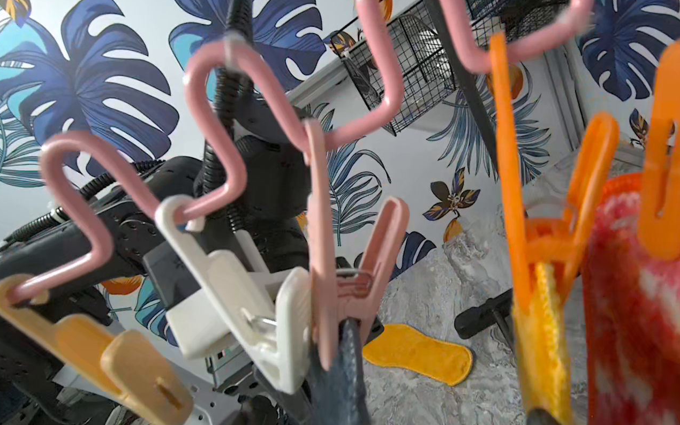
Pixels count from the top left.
Q1. Depth to point column 388, row 397, please.
A1. 54.6 centimetres

Q2. Is point column 470, row 119 farther from the camera than point column 186, row 56, or is it the other way around?
A2. point column 470, row 119

Q3. Please report the distance between the lens and point column 422, row 278.
A3. 70.1 centimetres

Q4. Distance, point column 388, row 397 to point column 470, row 119?
A4. 51.7 centimetres

Q5. Could you check which is nearer to the camera, point column 478, row 409 or point column 427, row 300?
A5. point column 478, row 409

Q6. So how far away from us is point column 142, row 128 in this picture?
A6. 63.7 centimetres

